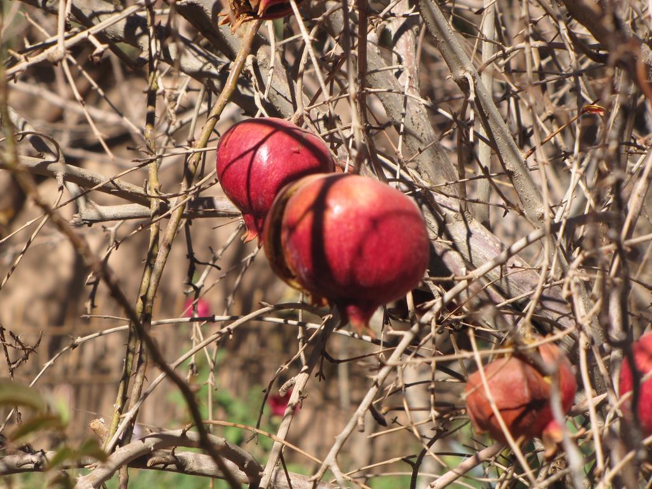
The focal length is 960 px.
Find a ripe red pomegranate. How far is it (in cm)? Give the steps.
Location: (347, 242)
Opposite edges: (269, 215), (425, 269)
Size in pixels = √((425 − 269)² + (269 − 215)²) = 165 px
Real size ≈ 8.1 cm
Depth = focal length × real size / size in pixels = 960 × 8.1 / 165 = 47.1 cm
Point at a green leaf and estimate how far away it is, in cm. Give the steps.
Location: (37, 426)
Opposite edges: (11, 433), (62, 419)
Size in pixels = √((62 − 11)² + (433 − 419)²) = 53 px
Real size ≈ 2.5 cm
Depth = focal length × real size / size in pixels = 960 × 2.5 / 53 = 45.3 cm
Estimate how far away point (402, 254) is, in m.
0.475
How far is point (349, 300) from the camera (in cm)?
49.0
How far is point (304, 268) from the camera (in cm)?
47.6
